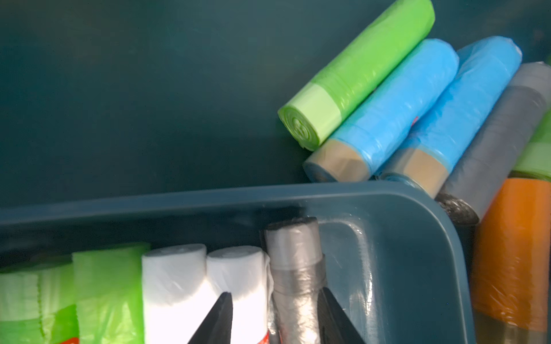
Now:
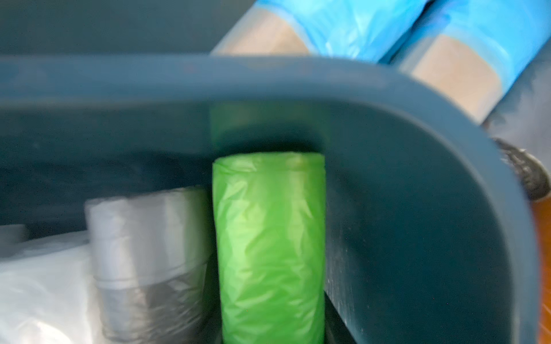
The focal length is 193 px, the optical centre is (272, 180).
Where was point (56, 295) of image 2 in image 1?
[243, 272]
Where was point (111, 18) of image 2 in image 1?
[242, 125]
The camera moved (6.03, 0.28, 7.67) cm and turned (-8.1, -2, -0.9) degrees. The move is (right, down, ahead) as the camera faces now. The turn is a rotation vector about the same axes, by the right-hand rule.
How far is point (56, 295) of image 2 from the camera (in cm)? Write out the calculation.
In image 1: (243, 272)
Lens distortion: small, but non-square pixels can throw off triangulation
Depth ≈ 6.7 cm
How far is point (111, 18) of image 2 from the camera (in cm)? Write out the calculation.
In image 1: (242, 125)
Lens distortion: small, but non-square pixels can throw off triangulation
Depth ≈ 9.8 cm
